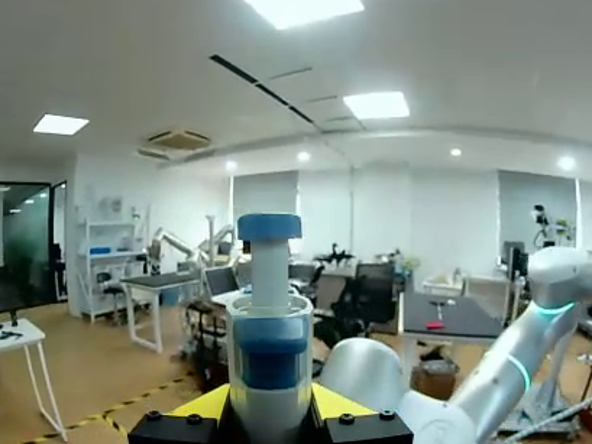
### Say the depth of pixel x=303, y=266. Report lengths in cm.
499.0 centimeters

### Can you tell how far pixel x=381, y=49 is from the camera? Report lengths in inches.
77.4 inches

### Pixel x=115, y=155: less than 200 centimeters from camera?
nope

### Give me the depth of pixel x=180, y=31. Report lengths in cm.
167.0 centimeters

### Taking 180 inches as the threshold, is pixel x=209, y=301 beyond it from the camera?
nope

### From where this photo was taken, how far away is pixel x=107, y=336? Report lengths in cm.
309.6 centimeters

